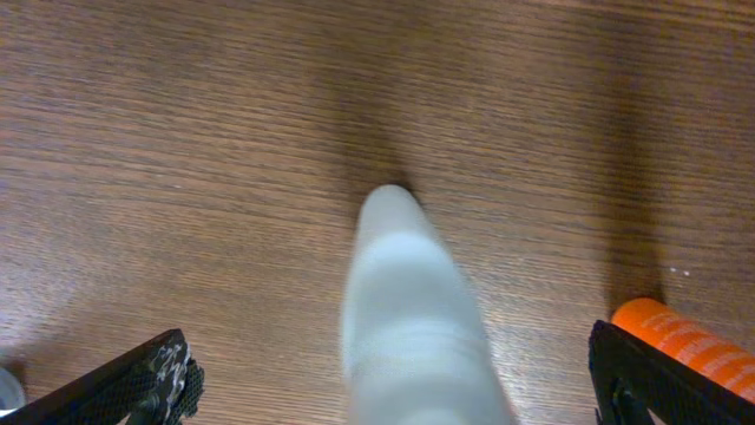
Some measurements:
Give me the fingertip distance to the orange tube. approx 12.8 cm
